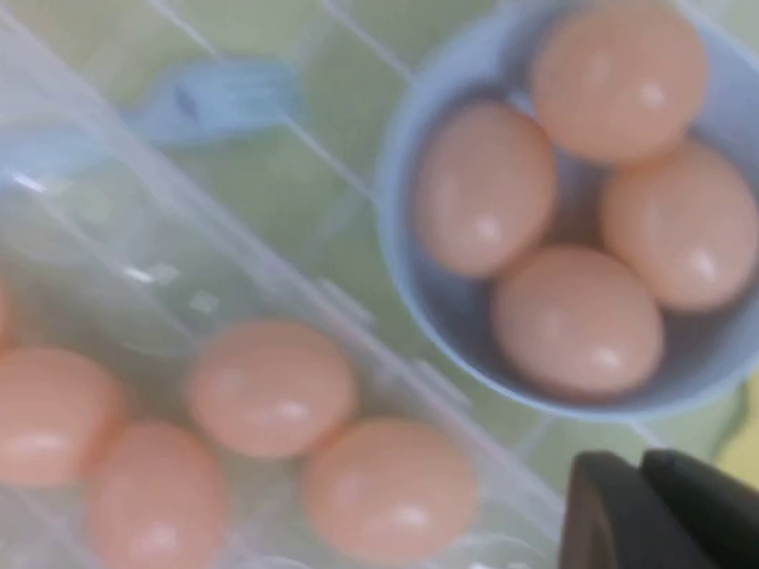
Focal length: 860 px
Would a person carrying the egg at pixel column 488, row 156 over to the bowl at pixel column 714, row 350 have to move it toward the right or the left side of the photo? right
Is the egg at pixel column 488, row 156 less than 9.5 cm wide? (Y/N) Y
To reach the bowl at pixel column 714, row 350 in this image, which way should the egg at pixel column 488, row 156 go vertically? down
